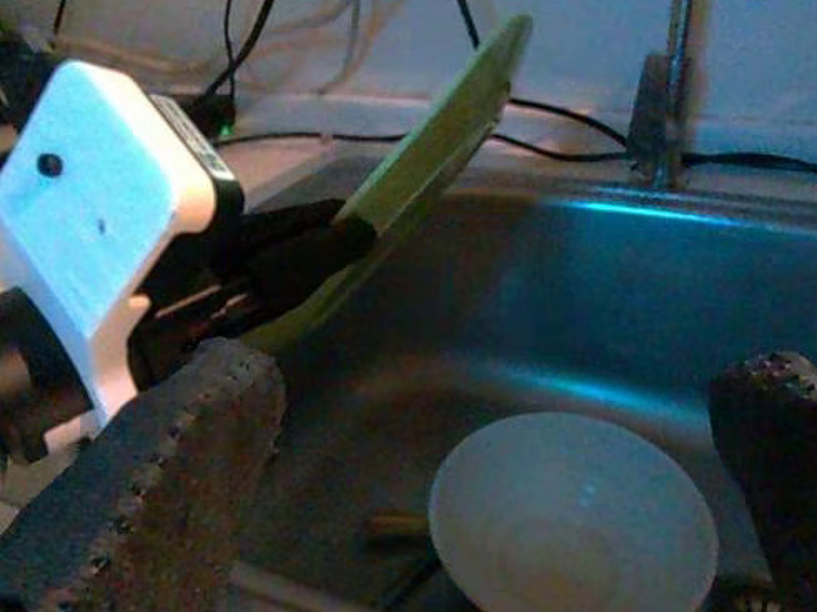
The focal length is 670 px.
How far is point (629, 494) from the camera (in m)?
0.421
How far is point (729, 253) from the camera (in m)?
0.453
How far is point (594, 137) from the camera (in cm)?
53.6
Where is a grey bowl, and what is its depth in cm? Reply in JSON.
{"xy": [573, 531], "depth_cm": 41.3}
